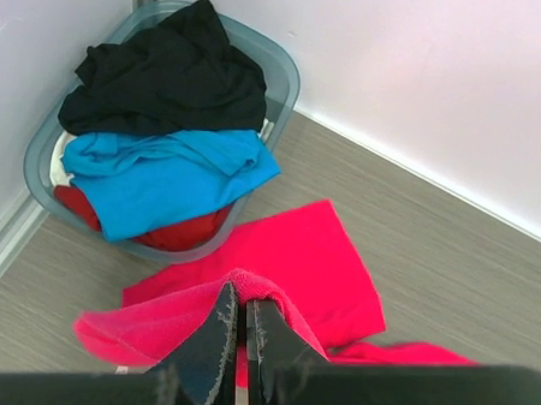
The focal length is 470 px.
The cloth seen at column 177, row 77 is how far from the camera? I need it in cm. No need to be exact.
The cloth seen at column 177, row 77 has a depth from the camera of 57cm.
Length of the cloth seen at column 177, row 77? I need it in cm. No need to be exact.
The estimate for the length of the cloth seen at column 177, row 77 is 24cm.
